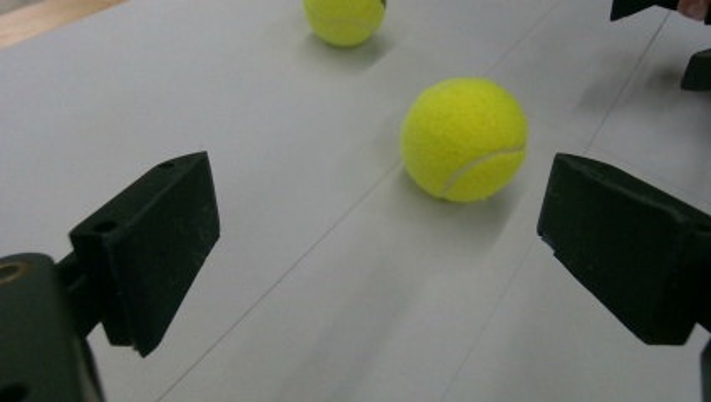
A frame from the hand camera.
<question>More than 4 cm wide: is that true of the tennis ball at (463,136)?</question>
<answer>Yes.</answer>
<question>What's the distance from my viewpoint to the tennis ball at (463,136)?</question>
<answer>17.1 cm.</answer>
